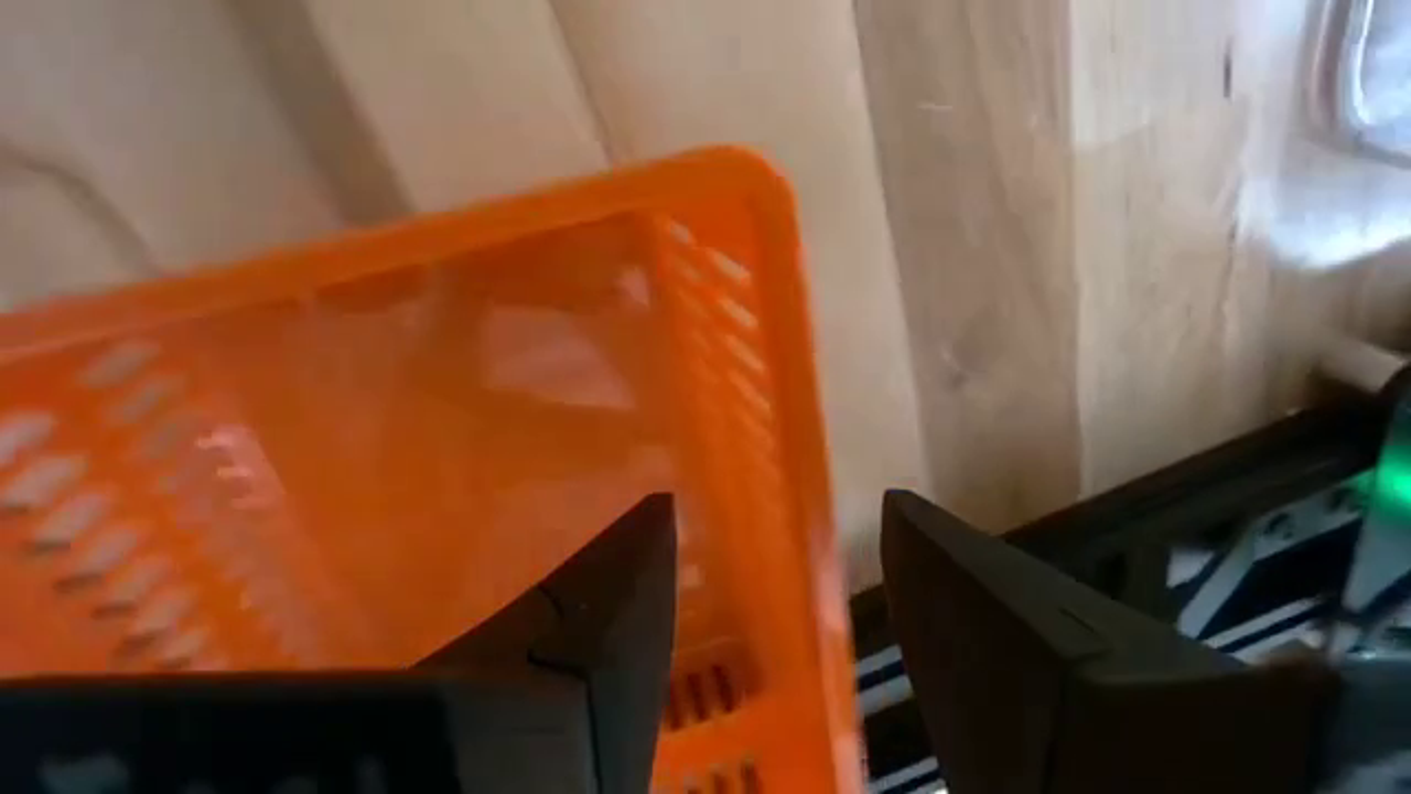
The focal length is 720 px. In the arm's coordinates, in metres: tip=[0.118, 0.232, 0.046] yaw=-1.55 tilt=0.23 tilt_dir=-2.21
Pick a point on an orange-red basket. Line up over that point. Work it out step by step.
Orange-red basket: at (400, 466)
Going straight down, the gripper lands at: (731, 400)
Gap right in the picture ≈ -0.068 m
Gap up in the picture ≈ -0.015 m
Picture right, in the arm's axes = (cos(yaw), sin(yaw)) = (cos(-1.55), sin(-1.55)) = (0.021, -1.000)
Picture up, in the arm's axes = (-sin(yaw), cos(yaw)) = (1.000, 0.021)
Move = gap right · picture right + gap up · picture up = -0.068 · (0.021, -1.000) + (-0.015) · (1.000, 0.021) = (-0.016, 0.068) m
Target = tip + move = (0.118, 0.232) + (-0.016, 0.068) = (0.102, 0.300) m
Distance to move = √((-0.016)² + 0.068²) = 0.070 m
Lined up before the move (within 0.02 m)? 0.070 ≥ 0.02, so no
